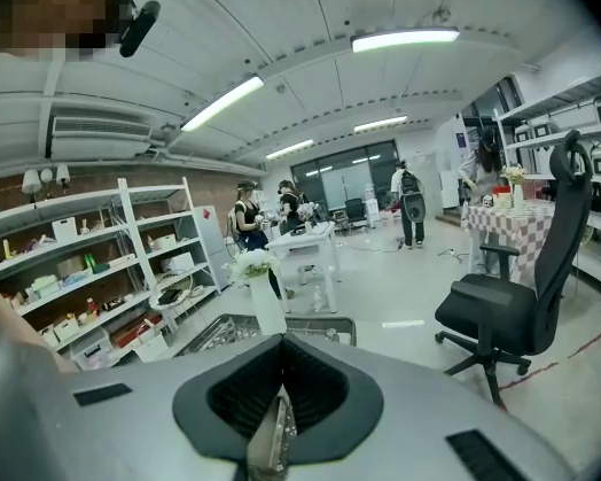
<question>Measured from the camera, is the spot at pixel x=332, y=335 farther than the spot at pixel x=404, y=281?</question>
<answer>no</answer>
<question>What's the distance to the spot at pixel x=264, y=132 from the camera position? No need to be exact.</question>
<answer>roughly 11 feet</answer>
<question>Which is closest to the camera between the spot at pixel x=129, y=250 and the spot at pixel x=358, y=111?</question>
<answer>the spot at pixel x=129, y=250</answer>
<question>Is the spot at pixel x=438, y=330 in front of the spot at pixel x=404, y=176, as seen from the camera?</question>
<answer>yes</answer>
